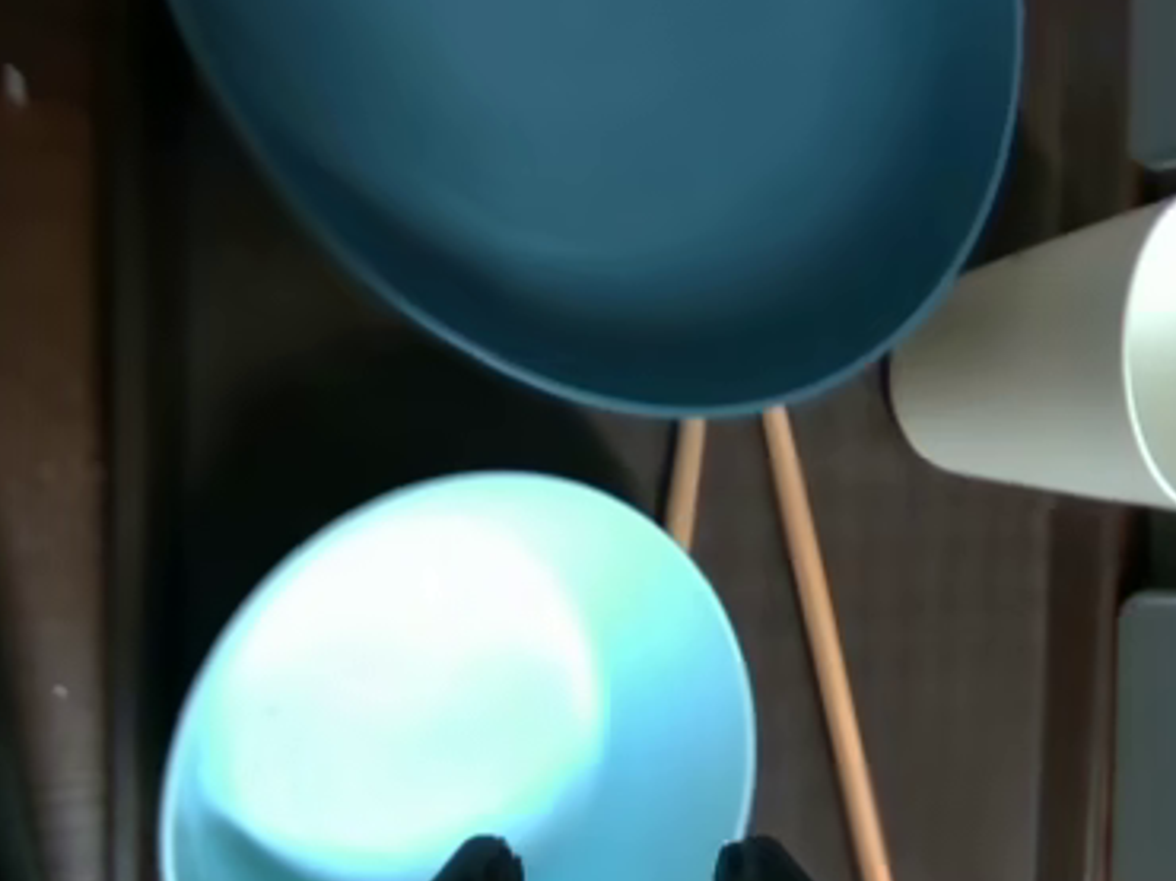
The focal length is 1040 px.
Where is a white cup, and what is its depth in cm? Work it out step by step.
Location: (1094, 373)
Endpoints: (1075, 491), (1119, 218)
Size in the image = sqrt((1119 - 1075)**2 + (491 - 218)**2) = 277 px
True size ~ 6.5 cm
Distance from the camera = focal length * true size / size in the image = 1040 * 6.5 / 277 = 24.4 cm
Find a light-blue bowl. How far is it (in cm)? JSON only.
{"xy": [471, 679], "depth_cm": 23.5}
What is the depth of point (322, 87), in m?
0.21
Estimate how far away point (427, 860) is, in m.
0.23
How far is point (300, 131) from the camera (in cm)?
20.6
